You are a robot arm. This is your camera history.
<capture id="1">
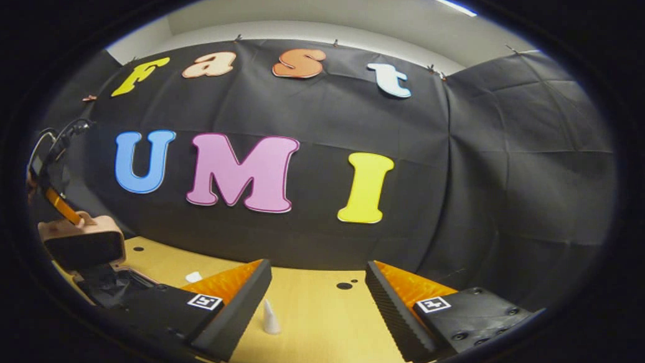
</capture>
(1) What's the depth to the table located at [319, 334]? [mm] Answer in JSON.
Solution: {"result_mm": 356}
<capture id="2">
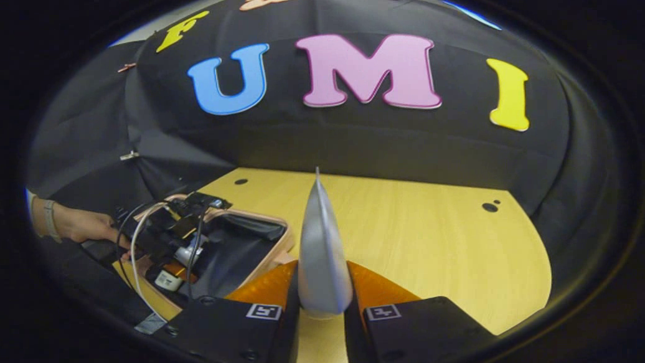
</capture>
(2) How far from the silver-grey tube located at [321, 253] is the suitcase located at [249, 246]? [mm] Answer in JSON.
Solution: {"result_mm": 325}
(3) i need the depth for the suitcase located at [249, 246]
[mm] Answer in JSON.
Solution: {"result_mm": 368}
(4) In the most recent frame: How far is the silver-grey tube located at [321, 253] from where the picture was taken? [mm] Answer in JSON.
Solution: {"result_mm": 102}
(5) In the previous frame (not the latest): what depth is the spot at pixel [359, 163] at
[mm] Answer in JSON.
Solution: {"result_mm": 745}
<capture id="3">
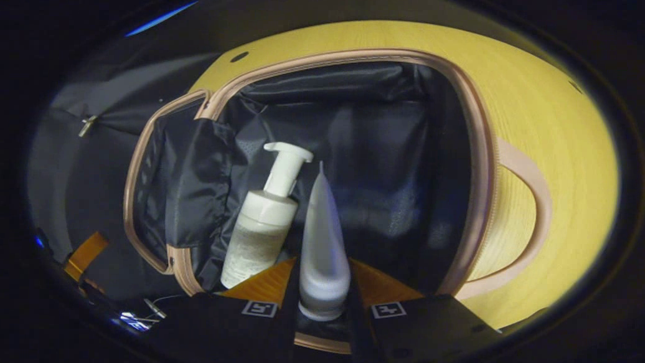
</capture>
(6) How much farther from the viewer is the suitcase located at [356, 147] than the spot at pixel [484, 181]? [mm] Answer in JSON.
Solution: {"result_mm": 98}
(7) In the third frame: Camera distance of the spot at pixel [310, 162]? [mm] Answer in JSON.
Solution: {"result_mm": 179}
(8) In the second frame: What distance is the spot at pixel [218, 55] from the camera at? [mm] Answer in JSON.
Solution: {"result_mm": 488}
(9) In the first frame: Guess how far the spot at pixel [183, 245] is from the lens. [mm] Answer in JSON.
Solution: {"result_mm": 641}
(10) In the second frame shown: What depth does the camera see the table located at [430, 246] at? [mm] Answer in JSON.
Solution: {"result_mm": 359}
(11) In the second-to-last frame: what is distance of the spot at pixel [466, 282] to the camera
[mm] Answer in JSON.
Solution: {"result_mm": 249}
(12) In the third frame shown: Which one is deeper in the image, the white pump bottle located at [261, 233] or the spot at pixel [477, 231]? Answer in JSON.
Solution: {"result": "white pump bottle located at [261, 233]"}
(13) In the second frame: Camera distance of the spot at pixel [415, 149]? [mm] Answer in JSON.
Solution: {"result_mm": 563}
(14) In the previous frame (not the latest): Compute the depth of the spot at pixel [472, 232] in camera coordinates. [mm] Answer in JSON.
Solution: {"result_mm": 373}
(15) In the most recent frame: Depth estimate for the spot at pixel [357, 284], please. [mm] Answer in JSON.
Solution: {"result_mm": 94}
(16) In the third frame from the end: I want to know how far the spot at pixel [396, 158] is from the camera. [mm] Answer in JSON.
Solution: {"result_mm": 786}
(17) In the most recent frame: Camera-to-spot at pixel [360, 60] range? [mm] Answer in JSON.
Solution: {"result_mm": 139}
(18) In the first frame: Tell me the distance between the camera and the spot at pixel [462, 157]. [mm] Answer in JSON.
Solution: {"result_mm": 816}
